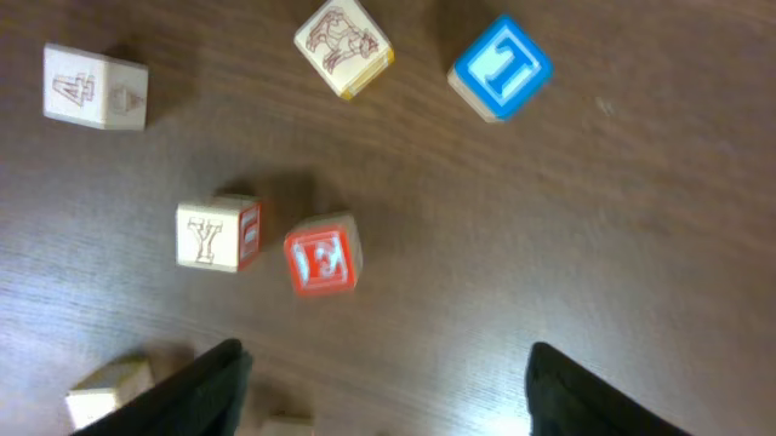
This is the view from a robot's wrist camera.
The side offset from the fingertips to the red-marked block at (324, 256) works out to 0.029 m to the left.
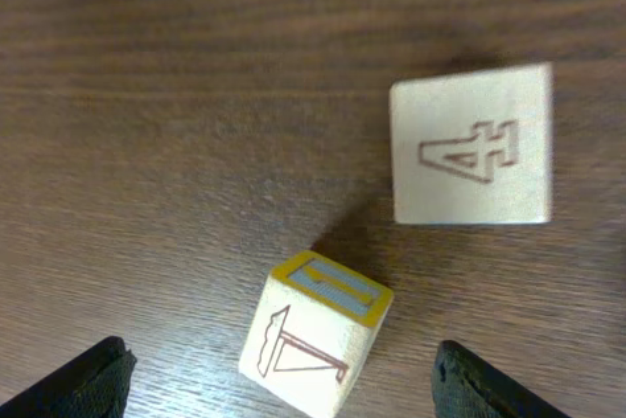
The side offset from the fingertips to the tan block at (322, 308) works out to 0.011 m to the right.
